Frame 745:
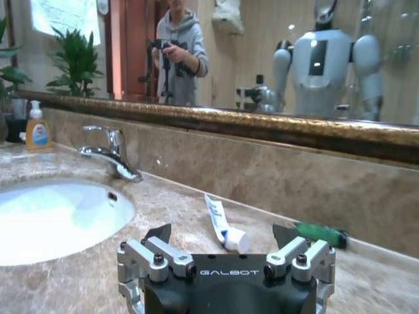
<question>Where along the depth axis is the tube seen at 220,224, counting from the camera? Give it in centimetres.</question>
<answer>42.2 centimeters.</answer>
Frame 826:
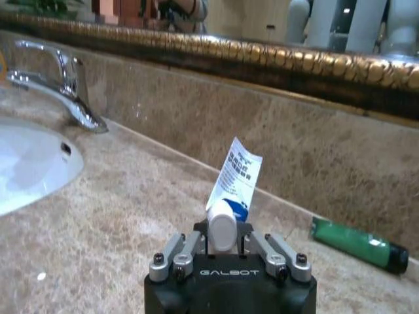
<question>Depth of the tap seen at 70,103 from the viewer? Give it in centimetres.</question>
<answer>47.2 centimeters.</answer>
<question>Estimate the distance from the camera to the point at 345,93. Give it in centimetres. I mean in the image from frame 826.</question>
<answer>27.8 centimeters.</answer>
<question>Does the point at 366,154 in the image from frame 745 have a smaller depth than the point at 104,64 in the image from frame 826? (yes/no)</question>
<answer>Yes.</answer>
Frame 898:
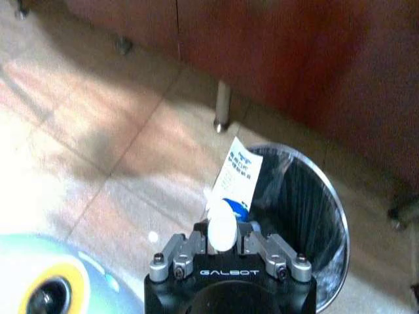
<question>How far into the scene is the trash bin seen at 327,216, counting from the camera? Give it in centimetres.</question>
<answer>40.4 centimeters.</answer>
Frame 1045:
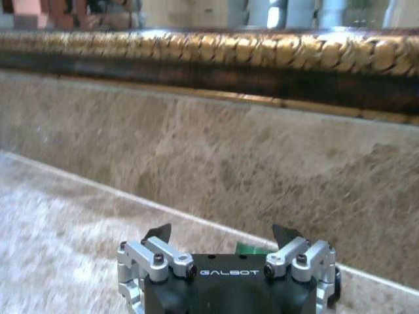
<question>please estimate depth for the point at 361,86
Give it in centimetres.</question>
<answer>18.0 centimeters.</answer>
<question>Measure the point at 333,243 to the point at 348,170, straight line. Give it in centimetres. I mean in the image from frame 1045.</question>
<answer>6.3 centimeters.</answer>
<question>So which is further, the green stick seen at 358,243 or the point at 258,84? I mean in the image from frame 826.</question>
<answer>The point at 258,84.</answer>
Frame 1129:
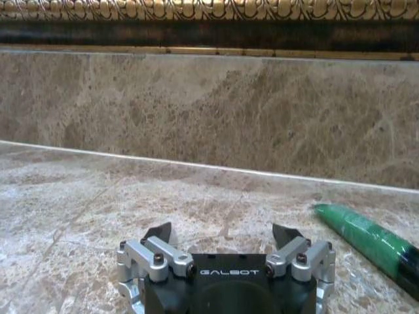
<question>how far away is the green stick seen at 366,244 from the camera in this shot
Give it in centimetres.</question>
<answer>18.6 centimeters.</answer>
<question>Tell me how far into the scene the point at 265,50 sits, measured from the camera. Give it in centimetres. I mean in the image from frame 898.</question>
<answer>50.4 centimeters.</answer>
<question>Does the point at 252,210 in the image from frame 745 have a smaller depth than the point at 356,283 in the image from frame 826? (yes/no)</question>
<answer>No.</answer>
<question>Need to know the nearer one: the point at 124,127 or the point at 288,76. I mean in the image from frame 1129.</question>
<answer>The point at 288,76.</answer>
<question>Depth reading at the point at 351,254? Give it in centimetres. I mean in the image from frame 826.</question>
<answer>26.5 centimeters.</answer>
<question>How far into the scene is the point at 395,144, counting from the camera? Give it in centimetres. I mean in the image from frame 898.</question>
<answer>48.0 centimeters.</answer>
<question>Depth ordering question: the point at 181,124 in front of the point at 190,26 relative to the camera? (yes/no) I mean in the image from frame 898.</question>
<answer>No.</answer>
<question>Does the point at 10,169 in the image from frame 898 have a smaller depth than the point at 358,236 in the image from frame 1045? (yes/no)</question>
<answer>No.</answer>
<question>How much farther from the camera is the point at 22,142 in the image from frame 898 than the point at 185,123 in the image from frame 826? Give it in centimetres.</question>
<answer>32.0 centimeters.</answer>
